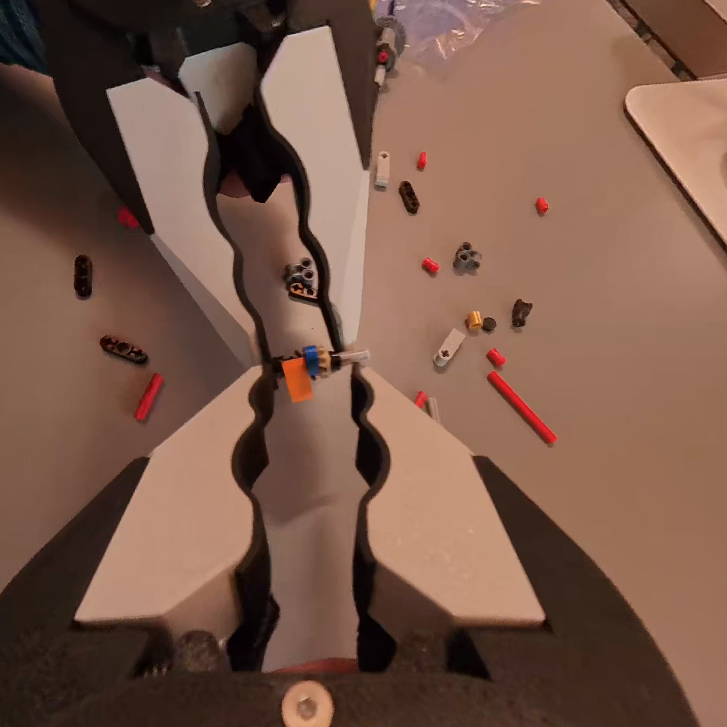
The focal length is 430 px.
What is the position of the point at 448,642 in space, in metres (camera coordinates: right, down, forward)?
(0.012, 0.041, 0.061)

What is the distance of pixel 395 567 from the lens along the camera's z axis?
0.068 metres

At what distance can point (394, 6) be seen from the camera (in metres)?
0.361

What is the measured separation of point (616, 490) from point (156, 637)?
0.784 ft

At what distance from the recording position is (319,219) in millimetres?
145

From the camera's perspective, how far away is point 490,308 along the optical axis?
0.269 m

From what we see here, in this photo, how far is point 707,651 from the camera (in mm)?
204

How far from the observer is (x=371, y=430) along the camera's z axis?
0.333 ft

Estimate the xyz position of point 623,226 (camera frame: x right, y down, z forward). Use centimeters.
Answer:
(17.0, -8.8, 32.7)

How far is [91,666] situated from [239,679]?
0.021 meters

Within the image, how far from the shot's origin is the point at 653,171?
362mm

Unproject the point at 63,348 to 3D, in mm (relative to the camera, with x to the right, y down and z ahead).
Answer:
(-147, -7, 196)

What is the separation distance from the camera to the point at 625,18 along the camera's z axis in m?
0.466

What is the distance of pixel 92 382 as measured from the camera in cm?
19.2

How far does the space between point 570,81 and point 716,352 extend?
0.242 metres

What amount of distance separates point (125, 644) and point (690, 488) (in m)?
0.279
